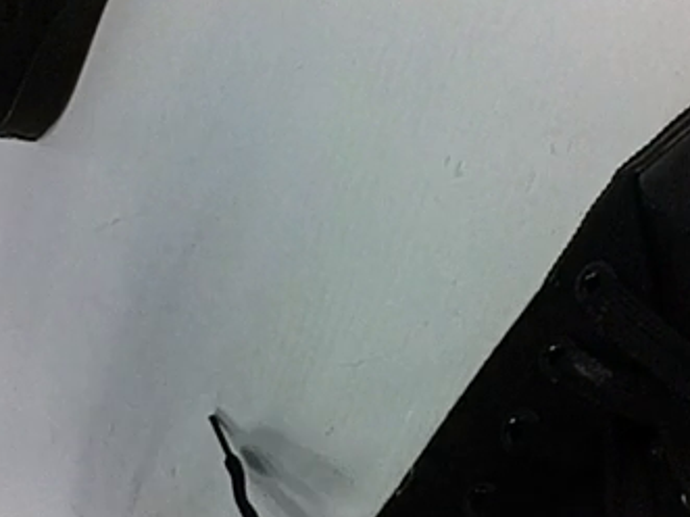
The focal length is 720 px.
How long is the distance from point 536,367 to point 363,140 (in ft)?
0.372

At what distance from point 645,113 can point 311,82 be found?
11.9 centimetres

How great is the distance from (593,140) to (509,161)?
2.5 centimetres

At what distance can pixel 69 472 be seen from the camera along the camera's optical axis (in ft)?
1.045

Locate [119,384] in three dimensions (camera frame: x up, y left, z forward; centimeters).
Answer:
(-5.4, 9.8, 29.8)

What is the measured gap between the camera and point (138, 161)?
308 millimetres

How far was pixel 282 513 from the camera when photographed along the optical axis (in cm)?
23.3

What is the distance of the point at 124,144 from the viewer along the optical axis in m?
0.318

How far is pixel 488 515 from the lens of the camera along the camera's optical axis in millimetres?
135

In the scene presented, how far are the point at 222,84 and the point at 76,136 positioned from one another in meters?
0.112

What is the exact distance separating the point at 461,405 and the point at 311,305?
3.58 inches

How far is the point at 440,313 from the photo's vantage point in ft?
0.672

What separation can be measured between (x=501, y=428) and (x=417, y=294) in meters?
0.074

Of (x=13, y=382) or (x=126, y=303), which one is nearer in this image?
(x=126, y=303)

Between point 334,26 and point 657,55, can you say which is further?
point 334,26

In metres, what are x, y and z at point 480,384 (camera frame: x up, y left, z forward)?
(-0.027, -0.029, 0.152)

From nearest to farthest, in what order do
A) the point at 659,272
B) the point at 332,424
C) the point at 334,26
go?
the point at 659,272
the point at 332,424
the point at 334,26

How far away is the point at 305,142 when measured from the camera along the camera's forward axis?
24.6 cm

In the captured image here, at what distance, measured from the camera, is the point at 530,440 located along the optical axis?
0.444ft

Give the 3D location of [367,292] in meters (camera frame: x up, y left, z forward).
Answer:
(-0.011, -0.007, 0.222)

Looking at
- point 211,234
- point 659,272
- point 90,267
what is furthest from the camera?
point 90,267

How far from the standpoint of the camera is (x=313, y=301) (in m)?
0.235
